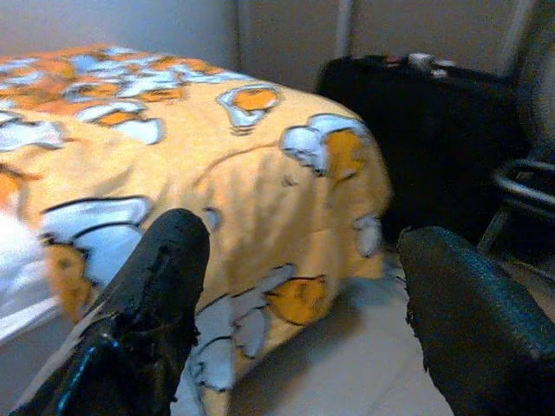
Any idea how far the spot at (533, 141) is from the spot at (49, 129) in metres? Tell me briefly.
~1.084 m
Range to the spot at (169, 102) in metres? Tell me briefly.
The depth is 0.779 m.
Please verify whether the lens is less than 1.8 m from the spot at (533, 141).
Yep.
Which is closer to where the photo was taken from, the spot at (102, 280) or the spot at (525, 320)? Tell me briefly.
The spot at (525, 320), I think.
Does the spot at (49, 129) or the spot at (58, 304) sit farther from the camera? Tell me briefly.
Probably the spot at (49, 129).
